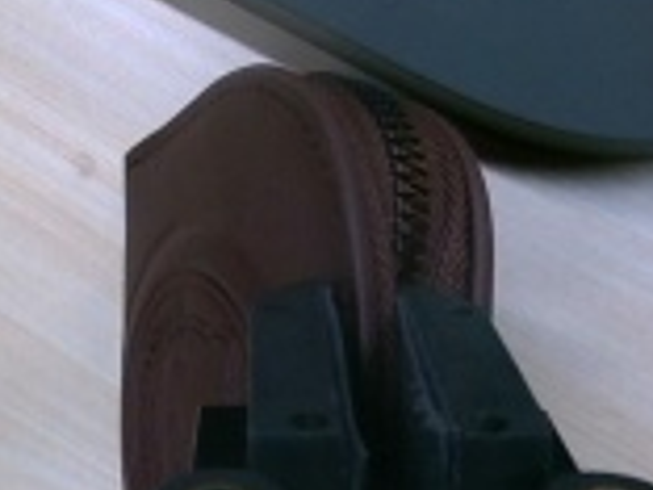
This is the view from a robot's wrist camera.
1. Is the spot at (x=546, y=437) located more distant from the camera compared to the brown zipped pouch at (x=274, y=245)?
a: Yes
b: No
b
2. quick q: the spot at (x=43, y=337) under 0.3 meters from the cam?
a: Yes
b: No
a
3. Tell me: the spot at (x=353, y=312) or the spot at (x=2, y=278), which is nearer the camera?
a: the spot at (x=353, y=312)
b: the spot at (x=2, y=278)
a
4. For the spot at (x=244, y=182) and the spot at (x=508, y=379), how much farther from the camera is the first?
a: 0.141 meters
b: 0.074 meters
b
